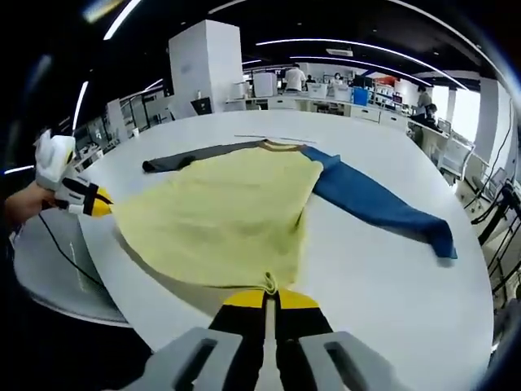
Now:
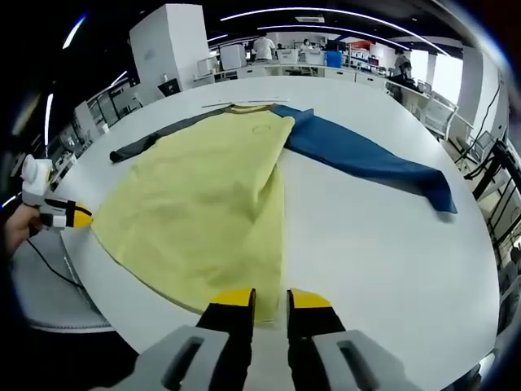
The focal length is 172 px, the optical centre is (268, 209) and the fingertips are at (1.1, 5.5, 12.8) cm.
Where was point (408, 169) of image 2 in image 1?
[417, 219]
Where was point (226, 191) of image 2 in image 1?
[257, 225]
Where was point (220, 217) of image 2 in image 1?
[250, 247]
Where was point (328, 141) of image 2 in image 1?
[350, 188]
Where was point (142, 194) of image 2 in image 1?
[175, 210]
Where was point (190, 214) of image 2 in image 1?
[222, 239]
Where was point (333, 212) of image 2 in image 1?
[347, 254]
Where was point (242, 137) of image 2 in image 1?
[275, 175]
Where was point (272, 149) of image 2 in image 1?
[301, 192]
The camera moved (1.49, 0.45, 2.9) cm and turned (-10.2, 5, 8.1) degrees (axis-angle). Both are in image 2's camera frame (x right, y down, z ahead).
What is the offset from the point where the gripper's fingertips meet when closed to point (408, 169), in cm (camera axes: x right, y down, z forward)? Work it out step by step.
Same point in image 1: (417, 219)
Lens distortion: too large to triangulate
Depth by eye ≈ 17.0 cm
Right of the camera ≈ 19.0 cm
Down from the camera ≈ -5.5 cm
From the fingertips = (right, down, depth) - fingertips = (19.0, -5.5, 17.0) - (1.1, 5.5, 12.8) = (17.9, -11.0, 4.2) cm
Would the fingertips close on that exact spot? no
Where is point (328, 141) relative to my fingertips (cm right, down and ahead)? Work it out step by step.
Same point in image 1: (350, 188)
Lens distortion: small
Corrected for the turn = (350, 188) rotated by (10.2, -5, -8.1) degrees = (329, 147)
Parallax in y = 147 - 141 = 6 px, too small to triangulate
Depth by eye ≈ 23.9 cm
Right of the camera ≈ 9.3 cm
Down from the camera ≈ -10.5 cm
From the fingertips = (right, down, depth) - fingertips = (9.3, -10.5, 23.9) - (1.1, 5.5, 12.8) = (8.2, -16.0, 11.1) cm
Would the fingertips close on that exact spot? no
